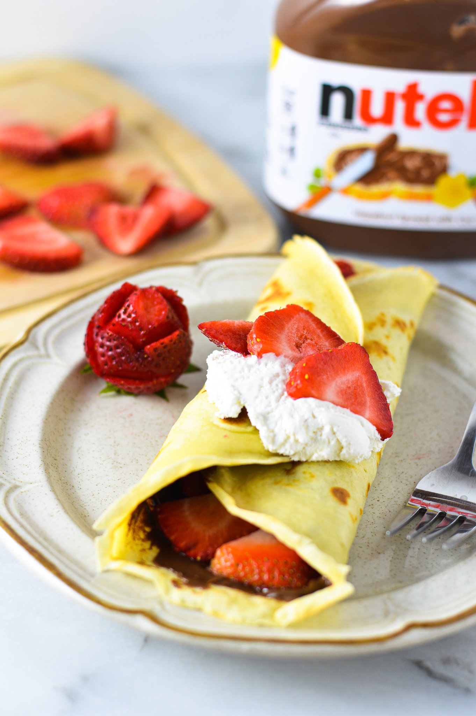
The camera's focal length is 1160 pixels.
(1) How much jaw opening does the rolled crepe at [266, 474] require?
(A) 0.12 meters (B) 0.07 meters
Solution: B
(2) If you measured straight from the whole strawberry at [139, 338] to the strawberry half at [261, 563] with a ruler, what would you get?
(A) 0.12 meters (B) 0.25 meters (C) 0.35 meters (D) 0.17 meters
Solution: A
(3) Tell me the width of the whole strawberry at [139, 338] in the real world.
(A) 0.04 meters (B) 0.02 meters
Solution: A
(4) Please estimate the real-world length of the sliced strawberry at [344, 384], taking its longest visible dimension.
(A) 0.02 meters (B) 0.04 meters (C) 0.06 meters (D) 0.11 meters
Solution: B
